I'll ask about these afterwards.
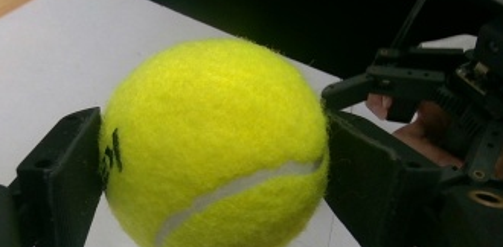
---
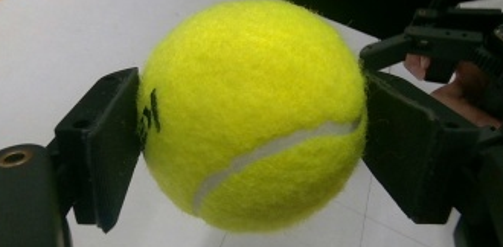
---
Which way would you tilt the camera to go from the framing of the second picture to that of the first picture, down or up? up
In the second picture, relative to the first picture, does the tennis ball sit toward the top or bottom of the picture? top
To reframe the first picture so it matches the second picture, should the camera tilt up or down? down
